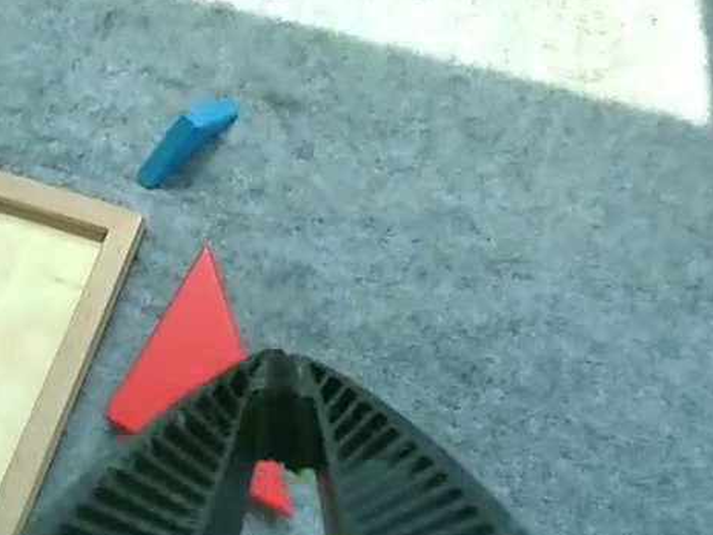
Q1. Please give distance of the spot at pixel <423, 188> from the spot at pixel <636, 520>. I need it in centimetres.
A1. Around 13.6cm, point to point.

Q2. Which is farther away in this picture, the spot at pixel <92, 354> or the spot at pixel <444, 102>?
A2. the spot at pixel <444, 102>

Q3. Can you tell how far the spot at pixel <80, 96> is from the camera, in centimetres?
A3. That's 26.1cm.

